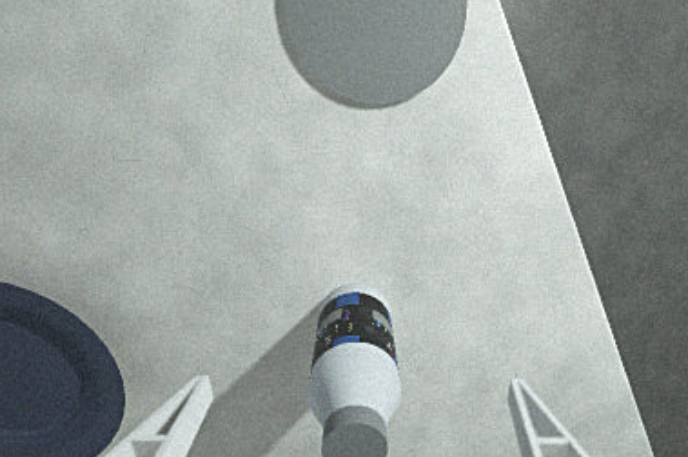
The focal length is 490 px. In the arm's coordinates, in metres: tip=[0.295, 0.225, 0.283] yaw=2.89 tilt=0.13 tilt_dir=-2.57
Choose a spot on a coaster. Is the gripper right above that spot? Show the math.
Coaster: pixel (374, 0)
Going straight down, the gripper lands at: (357, 198)
Offset right in the picture ≈ 0.011 m
Offset up in the picture ≈ 0.112 m
Picture right, in the arm's axes = (cos(yaw), sin(yaw)) = (cos(2.89), sin(2.89)) = (-0.969, 0.249)
Picture up, in the arm's axes = (-sin(yaw), cos(yaw)) = (-0.249, -0.969)
Move = offset right × picture right + offset up × picture up = 0.011 × (-0.969, 0.249) + 0.112 × (-0.249, -0.969) = (-0.039, -0.106) m
Target = tip + move = (0.295, 0.225) + (-0.039, -0.106) = (0.256, 0.119) m
Length of the move = √((-0.039)² + (-0.106)²) = 0.113 m
Lined up (within 0.02 m)? 0.113 ≥ 0.02, so no
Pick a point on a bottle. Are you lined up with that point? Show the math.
Bottle: pixel (354, 378)
Going straight down, the gripper lands at: (357, 198)
Offset right in the picture ≈ -0.003 m
Offset up in the picture ≈ -0.064 m
Picture right, in the arm's axes = (cos(yaw), sin(yaw)) = (cos(2.89), sin(2.89)) = (-0.969, 0.249)
Picture up, in the arm's axes = (-sin(yaw), cos(yaw)) = (-0.249, -0.969)
Move = offset right × picture right + offset up × picture up = -0.003 × (-0.969, 0.249) + (-0.064) × (-0.249, -0.969) = (0.019, 0.061) m
Target = tip + move = (0.295, 0.225) + (0.019, 0.061) = (0.314, 0.286) m
Length of the move = √(0.019² + 0.061²) = 0.064 m
Lined up (within 0.02 m)? 0.064 ≥ 0.02, so no
